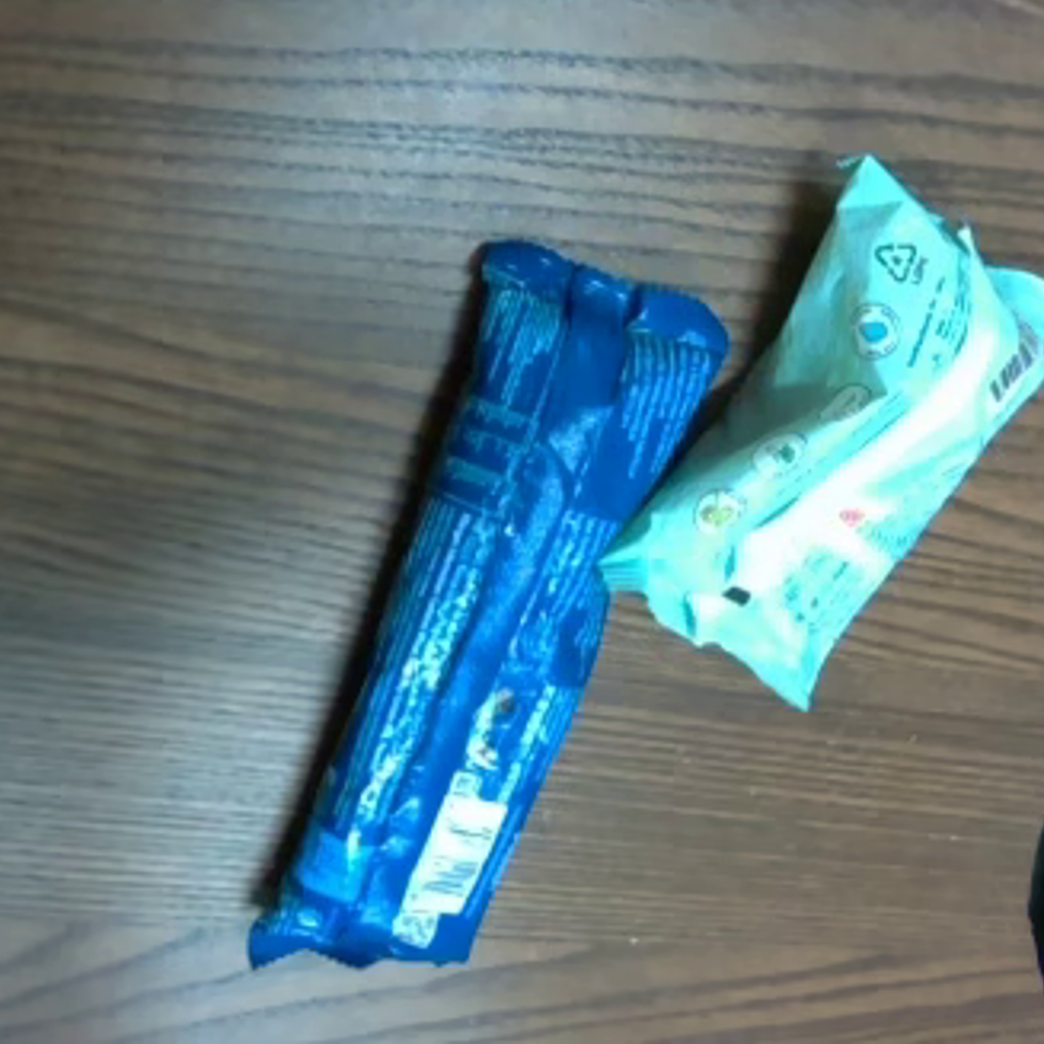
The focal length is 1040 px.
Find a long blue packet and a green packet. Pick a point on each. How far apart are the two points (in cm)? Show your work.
Long blue packet: at (601, 346), depth: about 23.6 cm
Green packet: at (921, 343), depth: about 23.4 cm
Gap across the image: about 7.2 cm
Depth gap = 23.6 - 23.4 = 0.2 cm
Straight-line distance = sqrt(gap across the image^2 + depth gap^2) = sqrt(7.2^2 + 0.2^2) = 7.2 cm
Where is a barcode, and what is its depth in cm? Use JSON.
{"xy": [1032, 346], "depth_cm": 25.2}
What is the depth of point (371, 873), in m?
0.261
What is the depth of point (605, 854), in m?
0.307
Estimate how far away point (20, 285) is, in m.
0.225
